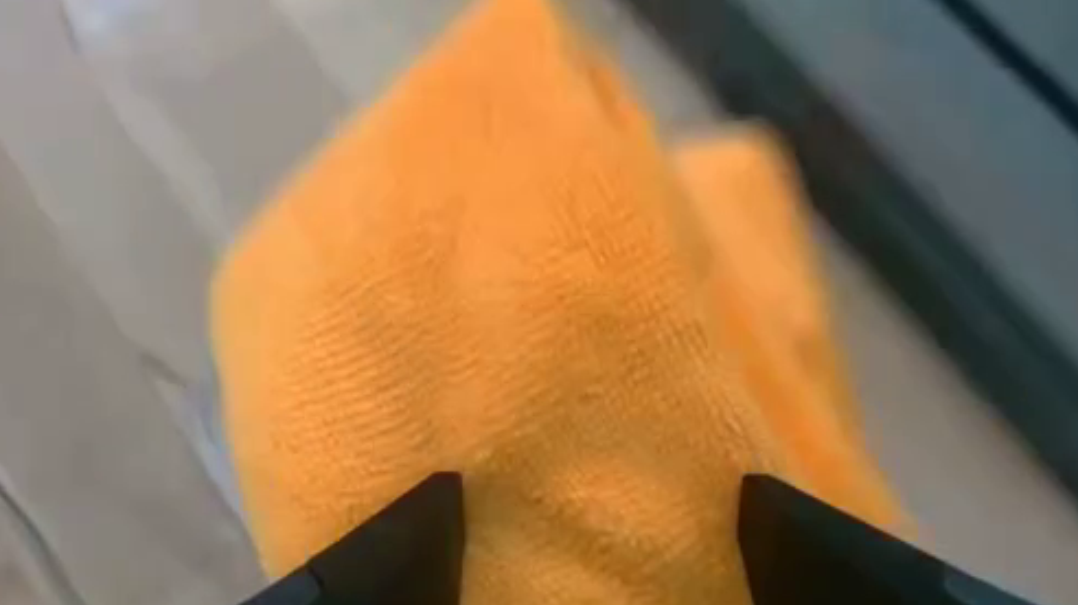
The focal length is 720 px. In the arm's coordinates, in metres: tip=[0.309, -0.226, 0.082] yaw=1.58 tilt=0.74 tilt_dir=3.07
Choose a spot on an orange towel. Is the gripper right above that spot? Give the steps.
Orange towel: at (505, 327)
Where the gripper would land: (618, 518)
Offset right in the image: about -0.019 m
Offset up in the image: about 0.029 m
Image right, in the arm's axes = (cos(yaw), sin(yaw)) = (cos(1.58), sin(1.58)) = (-0.009, 1.000)
Image up, in the arm's axes = (-sin(yaw), cos(yaw)) = (-1.000, -0.009)
Move = offset right * image right + offset up * image up = -0.019 * (-0.009, 1.000) + 0.029 * (-1.000, -0.009) = (-0.029, -0.019) m
New position = tip + move = (0.309, -0.226) + (-0.029, -0.019) = (0.280, -0.245) m
Distance to move = sqrt((-0.029)^2 + (-0.019)^2) = 0.035 m
Lined up (within 0.02 m)? 0.035 >= 0.02, so no
